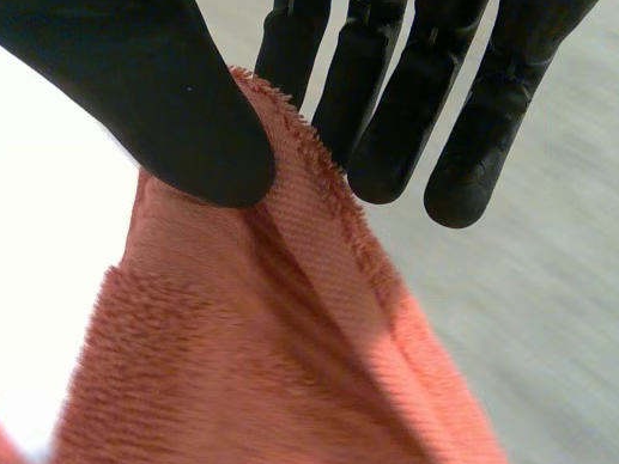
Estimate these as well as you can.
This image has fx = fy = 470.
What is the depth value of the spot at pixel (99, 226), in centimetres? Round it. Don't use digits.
Fifty centimetres
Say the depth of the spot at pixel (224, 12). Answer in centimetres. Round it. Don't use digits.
Sixty-nine centimetres
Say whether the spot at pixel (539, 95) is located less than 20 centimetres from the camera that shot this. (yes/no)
No
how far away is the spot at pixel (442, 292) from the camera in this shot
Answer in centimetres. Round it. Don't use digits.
Fifty-five centimetres
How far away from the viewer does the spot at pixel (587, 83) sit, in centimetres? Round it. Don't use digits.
Fifty-one centimetres
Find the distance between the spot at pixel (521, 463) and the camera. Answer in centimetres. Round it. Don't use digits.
Fifty-one centimetres
